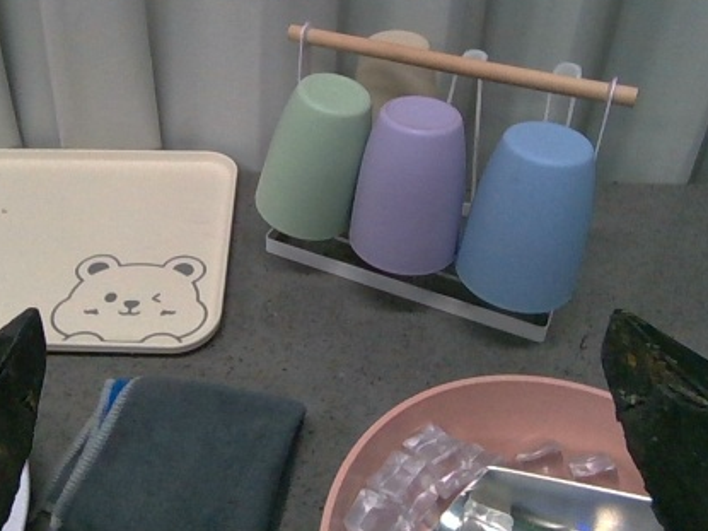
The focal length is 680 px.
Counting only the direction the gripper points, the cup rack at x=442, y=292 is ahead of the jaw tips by 32 cm.
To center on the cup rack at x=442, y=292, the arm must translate right.
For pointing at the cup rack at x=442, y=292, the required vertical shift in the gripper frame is down.
